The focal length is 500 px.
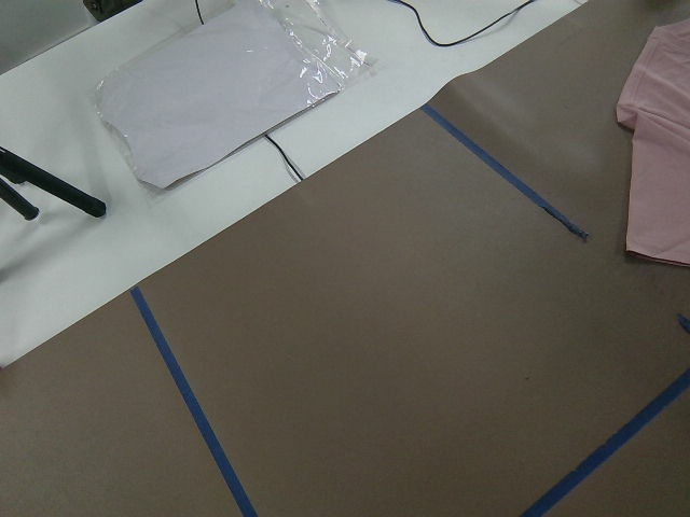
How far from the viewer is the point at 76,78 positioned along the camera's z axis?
2.972 feet

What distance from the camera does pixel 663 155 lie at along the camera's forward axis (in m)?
0.535

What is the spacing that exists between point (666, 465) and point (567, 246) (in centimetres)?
20.9

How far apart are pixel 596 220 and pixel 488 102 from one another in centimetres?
19.7

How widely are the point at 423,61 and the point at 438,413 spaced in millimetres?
592

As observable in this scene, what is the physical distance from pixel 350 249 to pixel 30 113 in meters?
0.701

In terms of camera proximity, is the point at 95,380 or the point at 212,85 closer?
the point at 95,380

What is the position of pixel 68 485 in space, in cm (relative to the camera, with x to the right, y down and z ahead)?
(-25.0, 20.2, 45.1)

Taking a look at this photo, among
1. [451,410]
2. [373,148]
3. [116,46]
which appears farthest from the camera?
[116,46]

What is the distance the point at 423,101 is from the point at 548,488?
567 millimetres

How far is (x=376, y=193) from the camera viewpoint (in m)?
0.565

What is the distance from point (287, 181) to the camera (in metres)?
0.727

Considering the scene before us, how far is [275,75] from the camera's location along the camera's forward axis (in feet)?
2.728

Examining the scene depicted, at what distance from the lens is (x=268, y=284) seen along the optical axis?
1.726ft

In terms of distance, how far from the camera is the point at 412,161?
58.1 cm

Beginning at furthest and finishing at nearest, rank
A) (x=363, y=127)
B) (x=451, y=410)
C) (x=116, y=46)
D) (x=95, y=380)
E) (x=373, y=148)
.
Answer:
(x=116, y=46) > (x=363, y=127) > (x=373, y=148) > (x=95, y=380) > (x=451, y=410)

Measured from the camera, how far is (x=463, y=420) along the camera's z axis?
0.433 metres

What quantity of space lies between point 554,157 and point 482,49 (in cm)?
34.3

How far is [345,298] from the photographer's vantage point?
1.659 feet

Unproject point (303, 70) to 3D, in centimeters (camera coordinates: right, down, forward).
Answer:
(-7.0, -31.7, 83.2)

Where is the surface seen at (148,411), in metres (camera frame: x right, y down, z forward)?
(-0.187, 0.143, 0.476)

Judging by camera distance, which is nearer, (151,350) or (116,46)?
(151,350)
